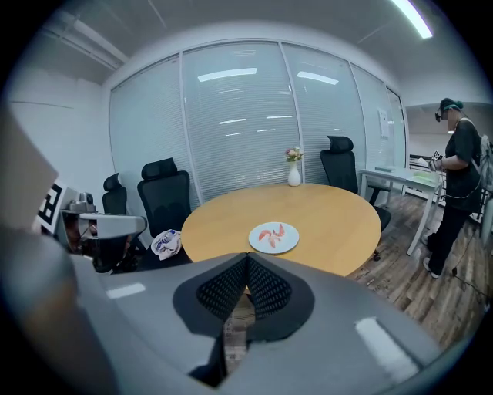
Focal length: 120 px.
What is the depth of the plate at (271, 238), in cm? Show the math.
True span: about 15.1 cm
Opposite edges: (249, 238), (299, 238)
Span in pixels = 299 - 249 = 50 px
Distance = focal length * true span / span in pixels = 120 * 15.1 / 50 = 36.2 cm
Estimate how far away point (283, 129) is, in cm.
101.4
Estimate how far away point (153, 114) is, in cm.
86.1
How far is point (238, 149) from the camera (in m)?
1.04
